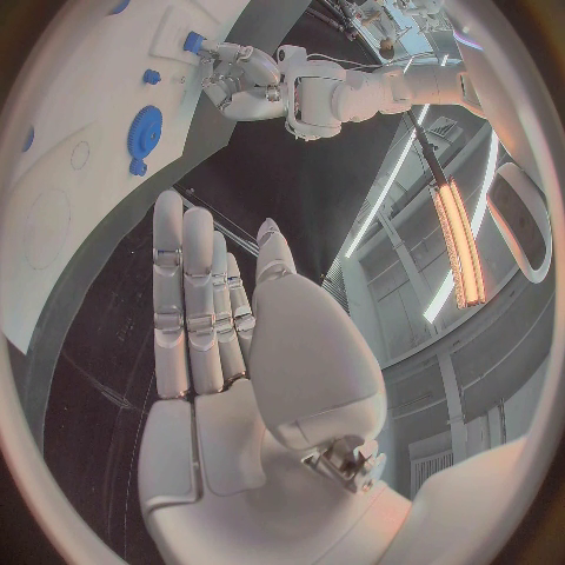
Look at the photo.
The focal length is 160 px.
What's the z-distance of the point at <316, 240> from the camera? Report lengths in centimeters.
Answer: Somewhere near 130.5 cm.
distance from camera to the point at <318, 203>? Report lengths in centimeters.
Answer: Looks like 118.7 cm.
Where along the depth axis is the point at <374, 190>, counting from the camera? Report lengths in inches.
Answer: Roughly 117.0 in.
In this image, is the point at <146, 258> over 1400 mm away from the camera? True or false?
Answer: false
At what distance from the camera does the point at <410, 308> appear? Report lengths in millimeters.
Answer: Looks like 1959 mm.
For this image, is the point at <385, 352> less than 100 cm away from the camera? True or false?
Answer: false
